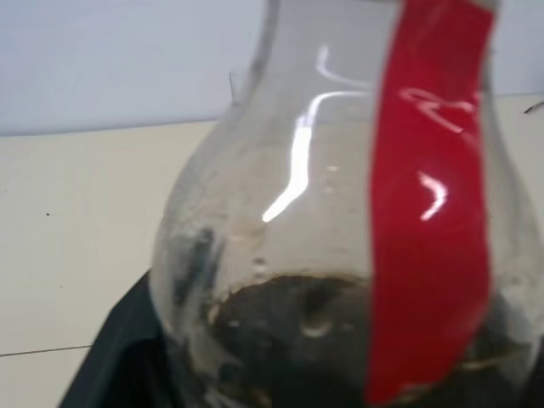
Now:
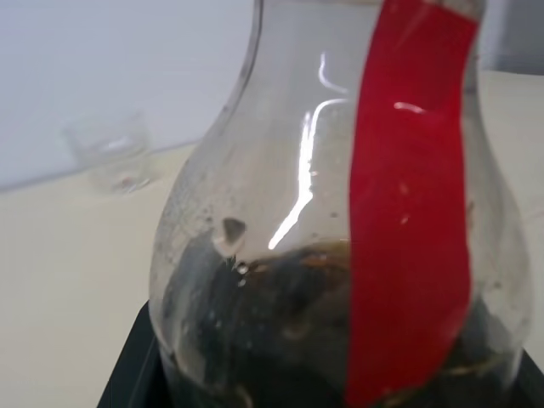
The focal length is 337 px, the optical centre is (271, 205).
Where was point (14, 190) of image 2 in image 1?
[178, 121]
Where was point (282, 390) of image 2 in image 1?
on the gripper
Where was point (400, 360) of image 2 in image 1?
on the gripper
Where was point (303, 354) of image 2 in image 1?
on the gripper
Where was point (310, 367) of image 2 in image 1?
on the gripper
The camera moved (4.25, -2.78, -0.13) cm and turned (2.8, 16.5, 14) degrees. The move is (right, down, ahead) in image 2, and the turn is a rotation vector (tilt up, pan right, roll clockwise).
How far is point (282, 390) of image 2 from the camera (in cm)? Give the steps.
In image 1: it moves with the camera, so can't triangulate
Estimated depth ~ 5.9 cm
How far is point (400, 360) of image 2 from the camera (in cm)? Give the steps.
In image 1: it moves with the camera, so can't triangulate
Estimated depth ~ 8.2 cm
